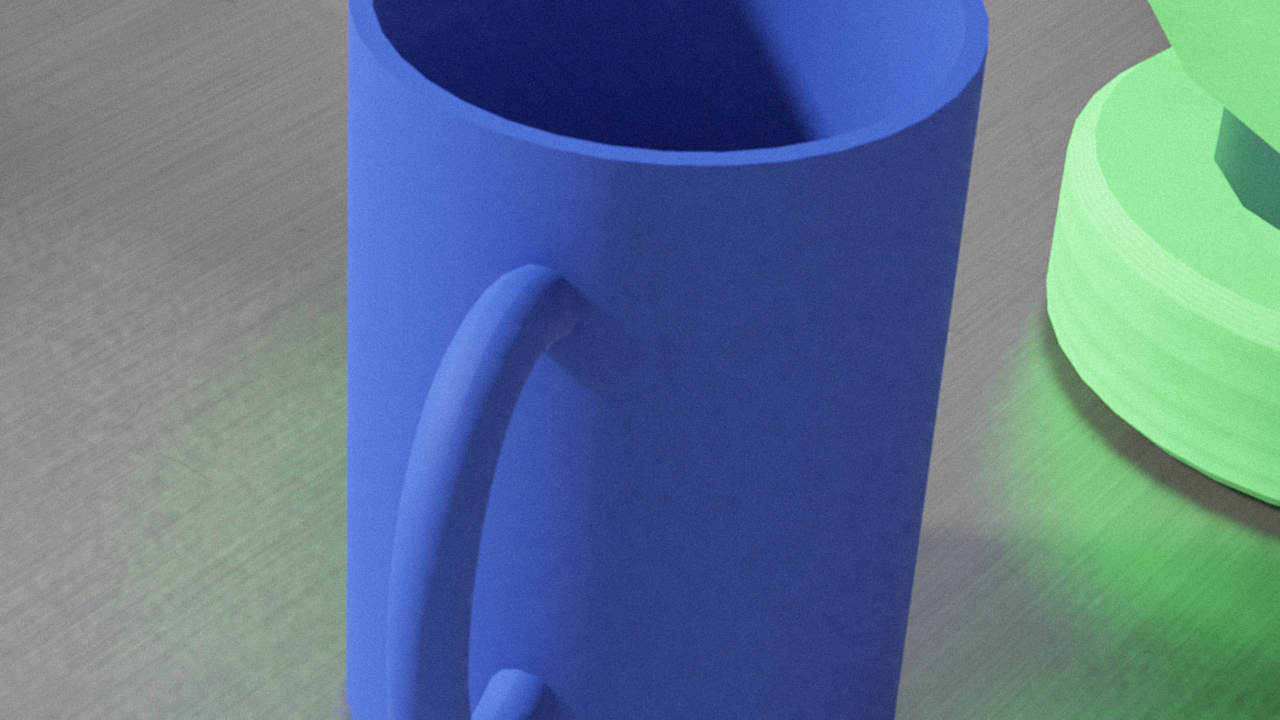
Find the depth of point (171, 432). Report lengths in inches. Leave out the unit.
19.3
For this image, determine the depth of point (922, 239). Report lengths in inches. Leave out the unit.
14.8
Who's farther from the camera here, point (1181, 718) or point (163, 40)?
point (163, 40)
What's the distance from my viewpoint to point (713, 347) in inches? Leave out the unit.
14.4
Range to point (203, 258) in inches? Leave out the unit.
21.0
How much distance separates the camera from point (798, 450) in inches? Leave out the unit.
14.9
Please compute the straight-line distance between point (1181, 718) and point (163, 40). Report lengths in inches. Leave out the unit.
10.1
